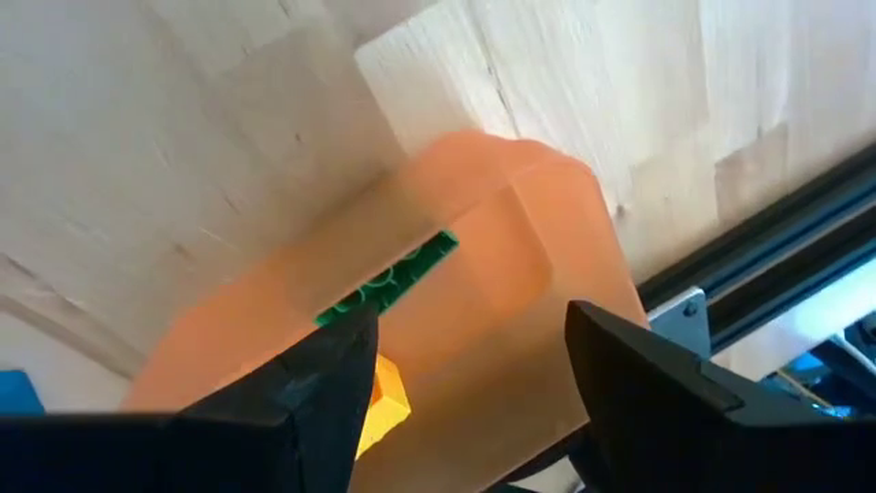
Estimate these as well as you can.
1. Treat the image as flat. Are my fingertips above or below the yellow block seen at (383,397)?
Above
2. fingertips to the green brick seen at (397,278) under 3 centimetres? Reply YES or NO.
NO
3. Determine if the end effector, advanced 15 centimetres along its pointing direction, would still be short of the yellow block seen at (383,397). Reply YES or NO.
NO
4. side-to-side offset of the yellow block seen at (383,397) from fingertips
Left: 3.5 centimetres
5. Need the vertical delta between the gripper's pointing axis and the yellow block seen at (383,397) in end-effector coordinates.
Down: 7.7 centimetres
